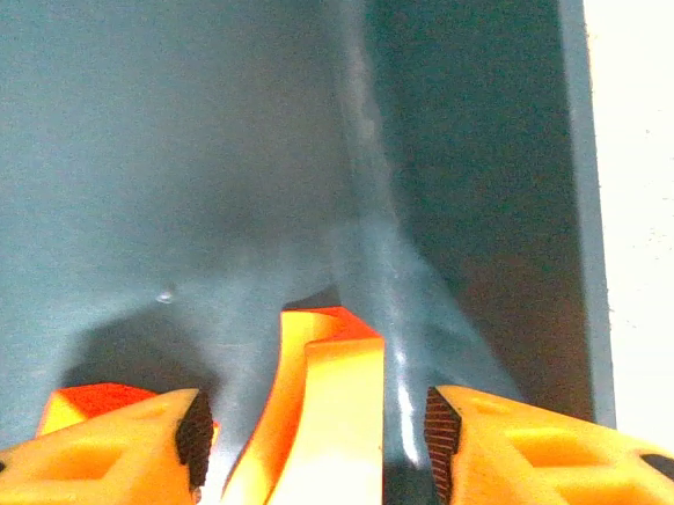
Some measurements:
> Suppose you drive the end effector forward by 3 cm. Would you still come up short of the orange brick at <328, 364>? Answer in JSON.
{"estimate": false}
